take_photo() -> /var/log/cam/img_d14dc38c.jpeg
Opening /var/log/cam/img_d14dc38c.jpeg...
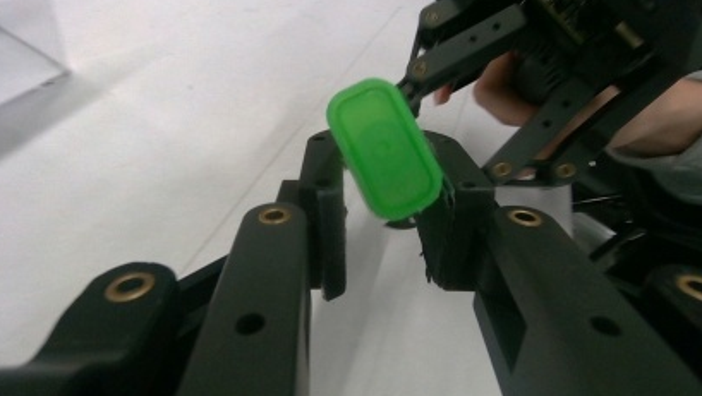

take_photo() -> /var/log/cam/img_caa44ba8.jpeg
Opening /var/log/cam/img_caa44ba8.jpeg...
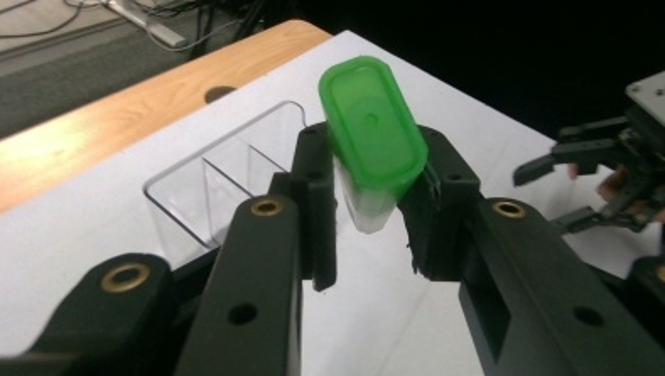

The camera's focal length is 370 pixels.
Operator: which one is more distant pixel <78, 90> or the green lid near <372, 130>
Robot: Pixel <78, 90>
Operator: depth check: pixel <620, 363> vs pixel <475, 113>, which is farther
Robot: Pixel <475, 113>
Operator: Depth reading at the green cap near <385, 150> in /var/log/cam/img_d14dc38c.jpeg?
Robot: 8.4 cm
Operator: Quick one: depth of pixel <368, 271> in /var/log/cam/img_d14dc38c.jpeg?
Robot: 18.9 cm
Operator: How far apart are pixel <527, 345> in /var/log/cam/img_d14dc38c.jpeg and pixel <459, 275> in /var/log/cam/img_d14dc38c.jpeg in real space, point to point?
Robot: 3.2 cm
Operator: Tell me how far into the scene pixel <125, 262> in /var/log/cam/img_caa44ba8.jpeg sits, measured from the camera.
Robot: 6.6 cm
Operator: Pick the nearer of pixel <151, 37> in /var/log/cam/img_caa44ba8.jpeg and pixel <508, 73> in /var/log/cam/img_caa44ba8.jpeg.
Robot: Pixel <508, 73> in /var/log/cam/img_caa44ba8.jpeg
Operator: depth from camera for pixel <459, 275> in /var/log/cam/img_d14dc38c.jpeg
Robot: 9.2 cm
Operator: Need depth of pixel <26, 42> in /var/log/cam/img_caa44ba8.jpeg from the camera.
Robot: 142.6 cm
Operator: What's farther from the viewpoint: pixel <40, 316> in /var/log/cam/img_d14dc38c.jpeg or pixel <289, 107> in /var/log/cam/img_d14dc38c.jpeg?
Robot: Pixel <289, 107> in /var/log/cam/img_d14dc38c.jpeg
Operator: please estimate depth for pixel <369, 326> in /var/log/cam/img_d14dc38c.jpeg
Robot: 17.2 cm
